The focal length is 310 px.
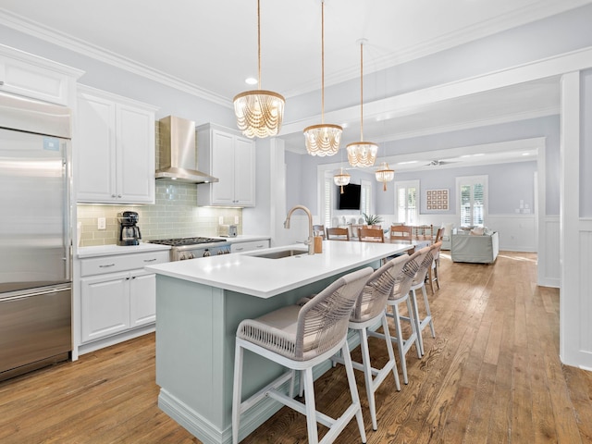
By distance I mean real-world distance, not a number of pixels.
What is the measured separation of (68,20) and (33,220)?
185 cm

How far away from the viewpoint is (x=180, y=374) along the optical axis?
6.09 feet

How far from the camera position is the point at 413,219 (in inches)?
452

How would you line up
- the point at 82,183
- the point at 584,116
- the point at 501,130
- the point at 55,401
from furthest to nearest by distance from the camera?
1. the point at 501,130
2. the point at 82,183
3. the point at 584,116
4. the point at 55,401

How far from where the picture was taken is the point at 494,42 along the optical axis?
2.91 metres

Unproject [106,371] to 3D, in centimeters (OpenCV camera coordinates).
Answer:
(-151, 119, 247)

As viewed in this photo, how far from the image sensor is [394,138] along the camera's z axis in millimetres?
6715

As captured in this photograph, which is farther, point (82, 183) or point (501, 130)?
point (501, 130)

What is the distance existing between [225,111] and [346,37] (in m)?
2.29

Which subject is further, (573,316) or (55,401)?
(573,316)

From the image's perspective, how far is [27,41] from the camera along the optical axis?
2.86 meters

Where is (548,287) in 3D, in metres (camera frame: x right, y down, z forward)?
(4.09, 1.06, 5.04)

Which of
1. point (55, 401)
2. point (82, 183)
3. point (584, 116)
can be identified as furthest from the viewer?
point (82, 183)

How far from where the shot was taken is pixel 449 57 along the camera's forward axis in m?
3.17

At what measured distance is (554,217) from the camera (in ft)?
16.2

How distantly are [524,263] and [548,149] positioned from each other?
3369 millimetres

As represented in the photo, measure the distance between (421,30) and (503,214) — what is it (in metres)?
8.76

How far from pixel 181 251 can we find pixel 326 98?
2.64 m

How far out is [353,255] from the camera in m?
2.41

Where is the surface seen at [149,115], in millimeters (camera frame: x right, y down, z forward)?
(-1633, -1190, 3455)

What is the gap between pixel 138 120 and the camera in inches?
132

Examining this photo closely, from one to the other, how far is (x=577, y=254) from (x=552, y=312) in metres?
1.78

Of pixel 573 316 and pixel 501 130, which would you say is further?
pixel 501 130
